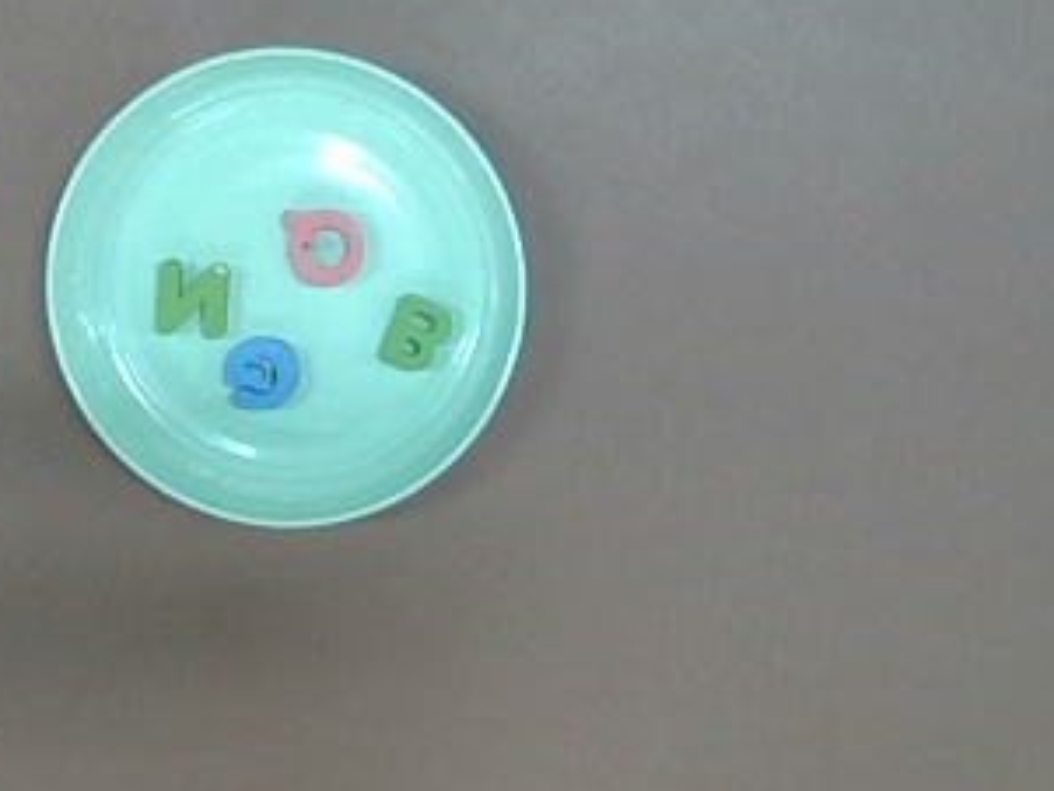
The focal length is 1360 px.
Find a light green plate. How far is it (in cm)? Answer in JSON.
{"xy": [281, 260], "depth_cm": 57.8}
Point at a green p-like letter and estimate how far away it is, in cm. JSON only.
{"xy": [204, 295], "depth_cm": 57.9}
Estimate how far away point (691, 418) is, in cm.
59.0
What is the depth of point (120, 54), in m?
0.569
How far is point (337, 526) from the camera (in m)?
0.602
